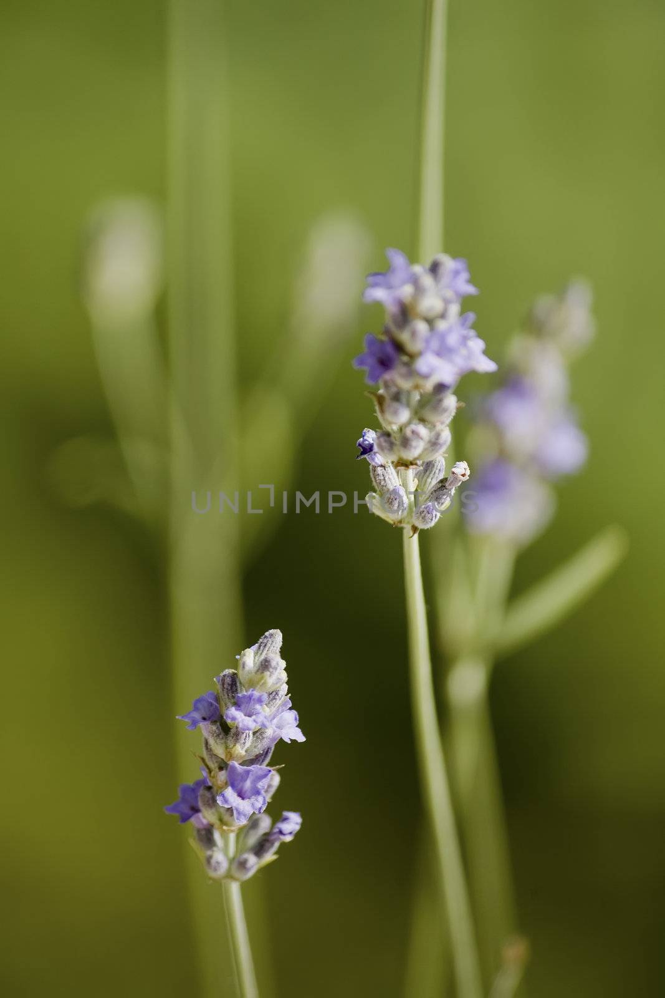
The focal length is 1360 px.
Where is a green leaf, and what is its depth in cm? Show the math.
Pixel: (561, 590)
Endpoints: (497, 649), (625, 533)
Span in the image = √((625 − 497)² + (649 − 533)²) = 173 px
True span ≈ 2.9 cm
Depth = focal length × true span / span in the image = 1360 × 2.9 / 173 = 22.8 cm
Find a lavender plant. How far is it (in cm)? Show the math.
Pixel: (483, 576)
Endpoints: (488, 980), (548, 297)
Span in the image = √((548 − 488)² + (980 − 297)²) = 686 px
True span ≈ 11.5 cm
Depth = focal length × true span / span in the image = 1360 × 11.5 / 686 = 22.8 cm
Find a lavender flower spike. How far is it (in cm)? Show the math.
Pixel: (417, 383)
Endpoints: (405, 525), (437, 256)
Span in the image = √((437 − 405)² + (525 − 256)²) = 271 px
True span ≈ 3.3 cm
Depth = focal length × true span / span in the image = 1360 × 3.3 / 271 = 16.6 cm
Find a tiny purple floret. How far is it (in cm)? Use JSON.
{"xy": [245, 791], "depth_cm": 16.9}
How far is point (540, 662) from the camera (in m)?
0.33
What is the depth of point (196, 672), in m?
0.27
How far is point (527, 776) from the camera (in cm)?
32.2
